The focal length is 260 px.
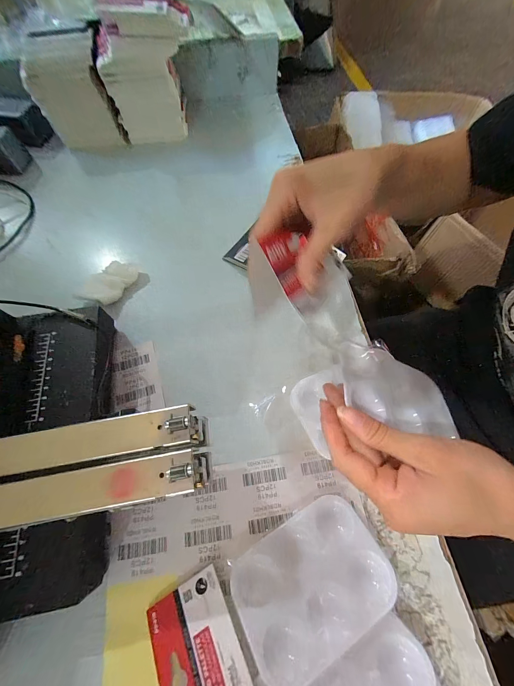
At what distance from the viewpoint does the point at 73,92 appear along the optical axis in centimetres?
42.7

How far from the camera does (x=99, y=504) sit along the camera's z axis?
162mm

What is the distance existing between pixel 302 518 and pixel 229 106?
0.737 metres

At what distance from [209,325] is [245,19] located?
2.136ft

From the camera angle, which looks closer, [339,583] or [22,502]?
[22,502]

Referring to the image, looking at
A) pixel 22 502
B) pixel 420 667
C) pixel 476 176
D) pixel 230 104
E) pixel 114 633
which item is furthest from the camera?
pixel 230 104

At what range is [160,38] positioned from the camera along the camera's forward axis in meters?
0.404

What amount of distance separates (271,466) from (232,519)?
6.0cm

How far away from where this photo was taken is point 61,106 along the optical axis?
43.2 cm

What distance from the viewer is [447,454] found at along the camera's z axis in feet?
0.512

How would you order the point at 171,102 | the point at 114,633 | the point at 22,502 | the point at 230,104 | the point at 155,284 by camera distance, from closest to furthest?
1. the point at 22,502
2. the point at 114,633
3. the point at 155,284
4. the point at 171,102
5. the point at 230,104

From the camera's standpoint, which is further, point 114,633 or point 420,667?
point 114,633

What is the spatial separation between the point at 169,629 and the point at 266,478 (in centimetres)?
13.4

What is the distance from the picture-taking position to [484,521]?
145 mm

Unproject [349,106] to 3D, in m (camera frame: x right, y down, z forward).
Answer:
(0.312, -0.795, 0.888)

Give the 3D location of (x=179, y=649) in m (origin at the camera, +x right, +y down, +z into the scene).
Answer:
(-0.060, 0.237, 0.205)

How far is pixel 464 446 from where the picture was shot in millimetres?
159

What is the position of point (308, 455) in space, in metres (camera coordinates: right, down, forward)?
(0.053, 0.116, 0.274)

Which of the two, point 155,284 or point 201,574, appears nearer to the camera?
point 201,574

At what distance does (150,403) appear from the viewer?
296mm

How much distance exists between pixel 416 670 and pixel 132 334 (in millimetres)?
391

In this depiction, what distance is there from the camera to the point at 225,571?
0.760 ft

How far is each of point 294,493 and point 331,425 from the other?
0.113m
